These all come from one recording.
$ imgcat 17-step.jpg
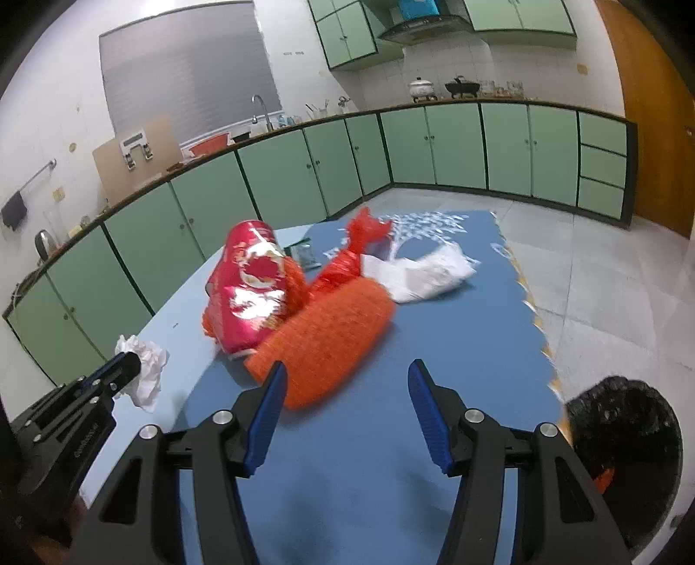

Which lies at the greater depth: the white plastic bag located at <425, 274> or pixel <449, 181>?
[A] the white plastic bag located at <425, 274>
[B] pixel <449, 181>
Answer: B
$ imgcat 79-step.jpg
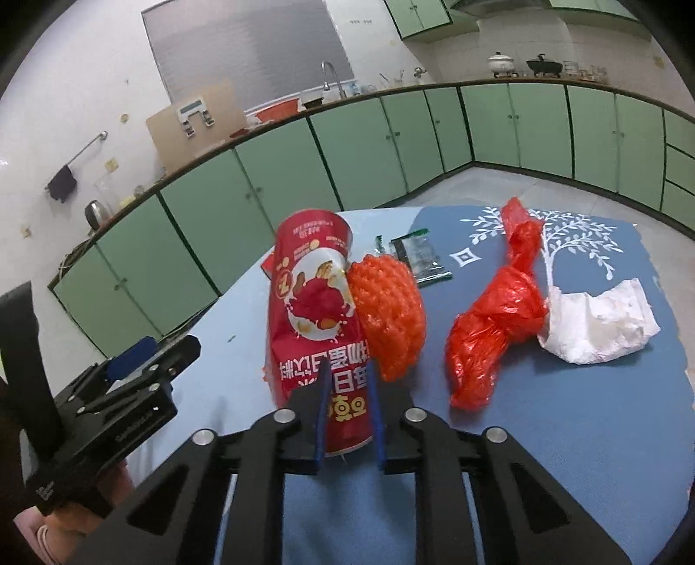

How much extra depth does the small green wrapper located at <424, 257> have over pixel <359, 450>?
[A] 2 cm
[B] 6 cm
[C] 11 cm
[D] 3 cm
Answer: C
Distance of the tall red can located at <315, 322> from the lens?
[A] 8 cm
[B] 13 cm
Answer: B
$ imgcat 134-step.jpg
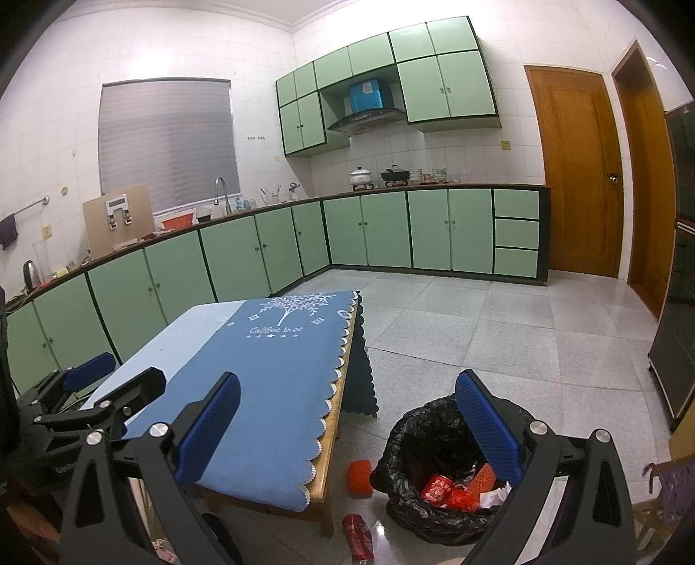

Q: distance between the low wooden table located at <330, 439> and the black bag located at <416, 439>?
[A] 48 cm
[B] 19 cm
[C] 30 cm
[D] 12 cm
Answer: C
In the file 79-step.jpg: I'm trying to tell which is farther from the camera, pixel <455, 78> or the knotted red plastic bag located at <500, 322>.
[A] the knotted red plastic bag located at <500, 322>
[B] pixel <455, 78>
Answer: B
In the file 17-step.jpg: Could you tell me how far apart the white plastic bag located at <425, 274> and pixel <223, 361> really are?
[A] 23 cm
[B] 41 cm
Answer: A
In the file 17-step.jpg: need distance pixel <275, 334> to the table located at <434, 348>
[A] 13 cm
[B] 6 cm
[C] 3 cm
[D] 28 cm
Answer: A
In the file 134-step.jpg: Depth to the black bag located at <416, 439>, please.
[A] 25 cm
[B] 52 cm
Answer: B
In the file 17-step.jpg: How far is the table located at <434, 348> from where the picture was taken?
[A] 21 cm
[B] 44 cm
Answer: A
